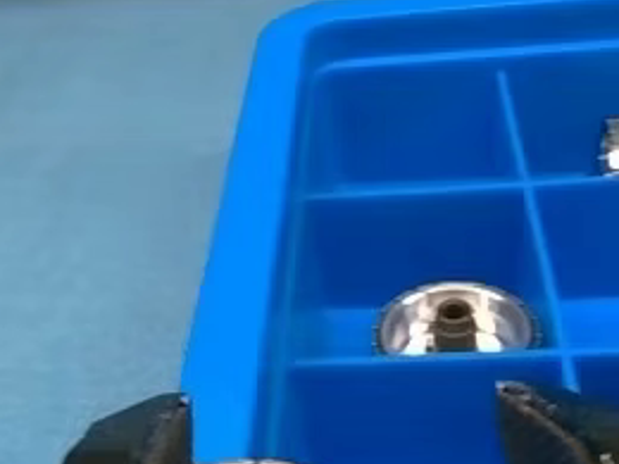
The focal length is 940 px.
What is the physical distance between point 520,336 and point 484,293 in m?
0.013

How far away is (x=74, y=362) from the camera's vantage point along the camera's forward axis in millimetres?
264

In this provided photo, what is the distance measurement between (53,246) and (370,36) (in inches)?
5.20

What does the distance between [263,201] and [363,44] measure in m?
0.067

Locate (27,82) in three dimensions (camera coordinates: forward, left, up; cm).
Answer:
(40.8, 12.3, 6.5)

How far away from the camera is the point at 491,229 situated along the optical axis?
21.5 cm

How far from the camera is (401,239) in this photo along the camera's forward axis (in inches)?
8.54

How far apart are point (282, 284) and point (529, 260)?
5.7 cm

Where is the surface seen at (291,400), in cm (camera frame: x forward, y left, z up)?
(17.6, 0.3, -3.2)

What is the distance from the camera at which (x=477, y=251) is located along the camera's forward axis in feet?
0.714

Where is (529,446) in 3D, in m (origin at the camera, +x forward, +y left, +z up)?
(0.094, -0.022, -0.022)

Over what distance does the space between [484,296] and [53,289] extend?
0.149 meters

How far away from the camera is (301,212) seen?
210 mm

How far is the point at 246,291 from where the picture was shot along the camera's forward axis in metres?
0.176

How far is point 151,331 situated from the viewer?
0.883 ft

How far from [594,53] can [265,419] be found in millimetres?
133

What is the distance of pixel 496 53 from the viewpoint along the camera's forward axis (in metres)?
0.237

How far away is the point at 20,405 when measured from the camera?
0.253 metres
